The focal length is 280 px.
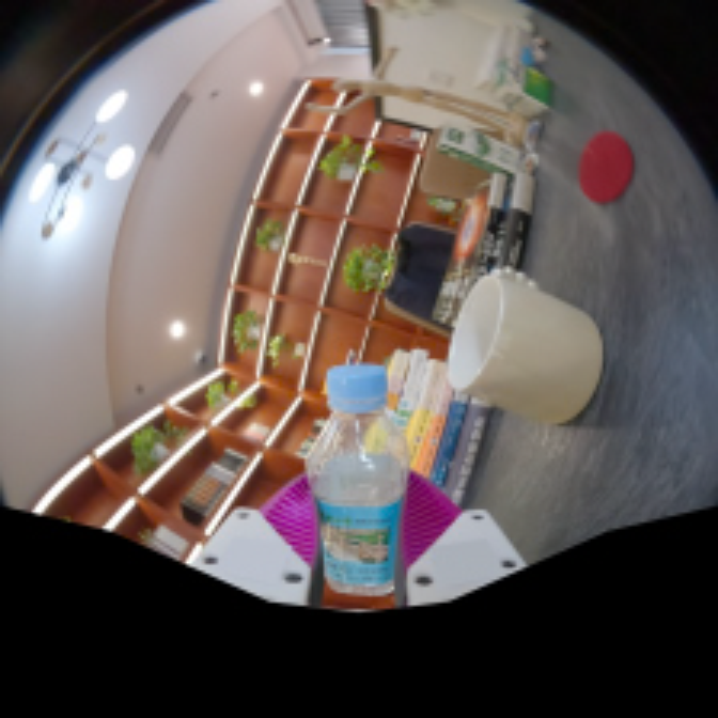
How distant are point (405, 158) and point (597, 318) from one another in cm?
257.9

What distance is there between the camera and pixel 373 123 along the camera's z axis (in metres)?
1.92

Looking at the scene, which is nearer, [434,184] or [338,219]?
[434,184]

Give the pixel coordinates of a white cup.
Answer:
(527,344)

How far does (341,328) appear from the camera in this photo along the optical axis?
249.3 cm

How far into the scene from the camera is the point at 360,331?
2484 millimetres

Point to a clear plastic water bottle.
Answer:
(363, 488)

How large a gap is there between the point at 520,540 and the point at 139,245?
2.16 metres

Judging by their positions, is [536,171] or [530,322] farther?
[536,171]

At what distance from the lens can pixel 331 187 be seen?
7.046 ft

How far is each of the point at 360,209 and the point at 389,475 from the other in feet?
8.09

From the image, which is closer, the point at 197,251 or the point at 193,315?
the point at 197,251

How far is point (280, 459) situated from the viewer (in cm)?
169.4

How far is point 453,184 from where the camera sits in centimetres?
82.3

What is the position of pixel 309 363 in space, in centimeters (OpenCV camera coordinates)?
(-47.7, 5.9, 256.7)

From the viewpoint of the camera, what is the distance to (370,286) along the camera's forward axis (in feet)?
7.15

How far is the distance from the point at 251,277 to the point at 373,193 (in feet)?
4.41

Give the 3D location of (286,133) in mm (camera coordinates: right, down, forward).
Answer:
(-692, -2102, 1903)

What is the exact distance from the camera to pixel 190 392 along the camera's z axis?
2.07m
